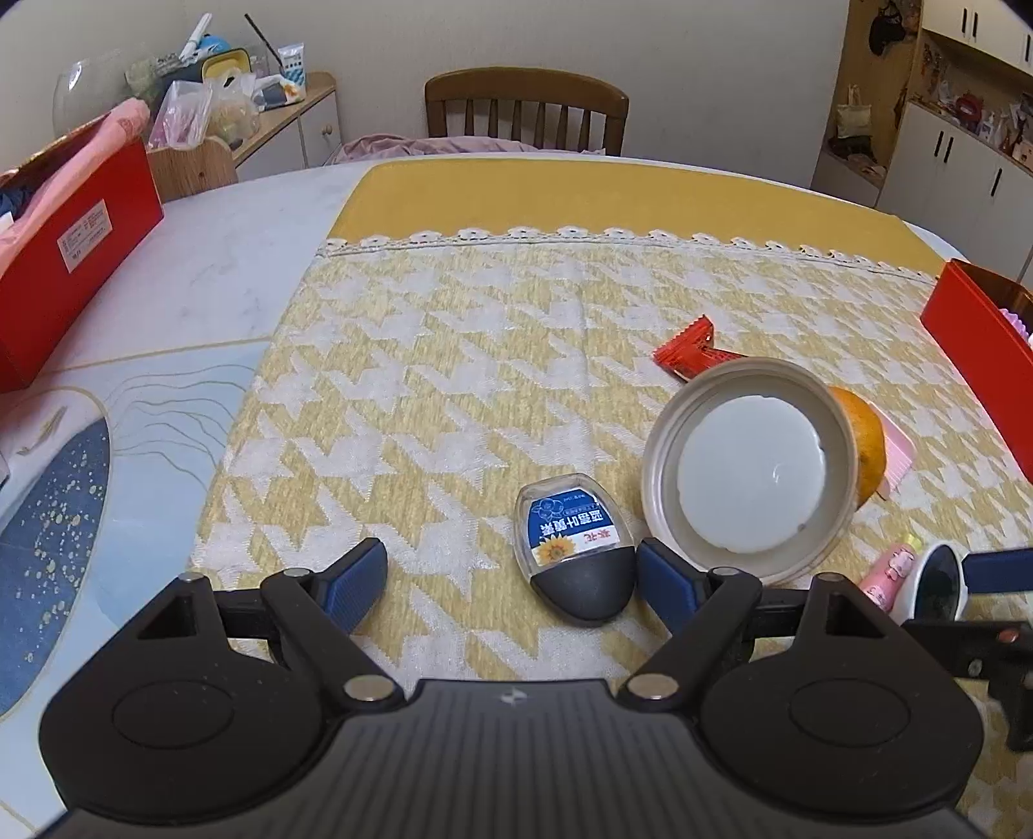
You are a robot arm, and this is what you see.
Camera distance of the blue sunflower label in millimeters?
159 mm
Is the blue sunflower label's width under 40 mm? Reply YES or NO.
YES
